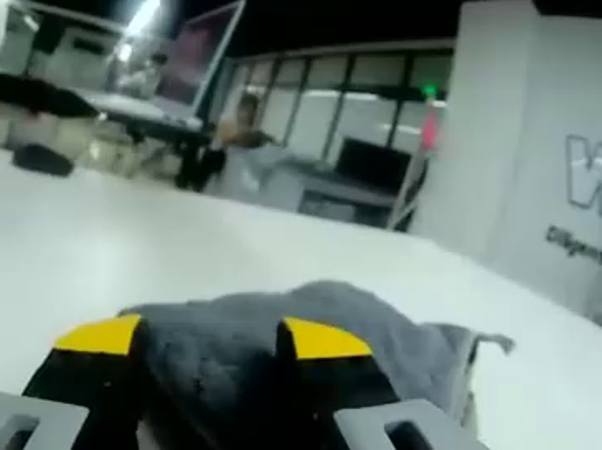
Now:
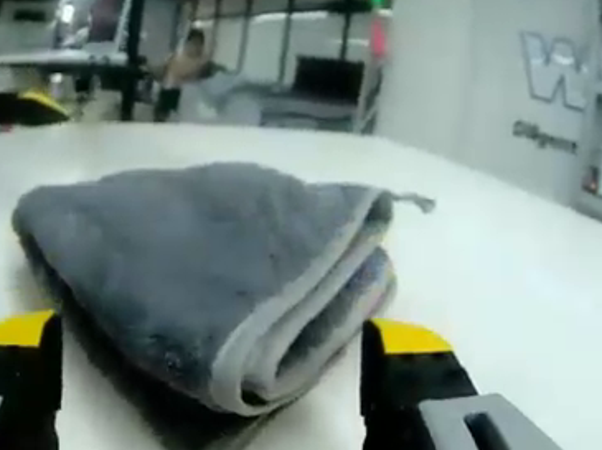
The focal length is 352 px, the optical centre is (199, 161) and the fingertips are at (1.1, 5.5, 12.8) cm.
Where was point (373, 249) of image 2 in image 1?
[467, 396]
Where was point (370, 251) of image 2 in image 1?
[466, 398]
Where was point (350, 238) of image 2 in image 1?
[456, 387]
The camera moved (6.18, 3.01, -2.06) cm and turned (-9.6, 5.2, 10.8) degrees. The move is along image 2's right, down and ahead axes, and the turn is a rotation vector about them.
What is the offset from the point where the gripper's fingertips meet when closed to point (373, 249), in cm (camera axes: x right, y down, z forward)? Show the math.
In image 1: (467, 396)
Lens distortion: too large to triangulate
Depth: about 16.8 cm
Right of the camera: about 9.3 cm
Down from the camera: about 4.8 cm
From the fingertips = (right, down, depth) - fingertips = (9.3, 4.8, 16.8) - (1.1, 5.5, 12.8) = (8.2, -0.7, 4.0) cm
Would closing now pinch that exact spot? no
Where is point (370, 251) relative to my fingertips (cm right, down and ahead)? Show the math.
In image 1: (466, 398)
Lens distortion: too large to triangulate
Depth: about 16.4 cm
Right of the camera: about 8.9 cm
Down from the camera: about 4.7 cm
From the fingertips = (right, down, depth) - fingertips = (8.9, 4.7, 16.4) - (1.1, 5.5, 12.8) = (7.8, -0.8, 3.6) cm
Would closing now pinch that exact spot? no
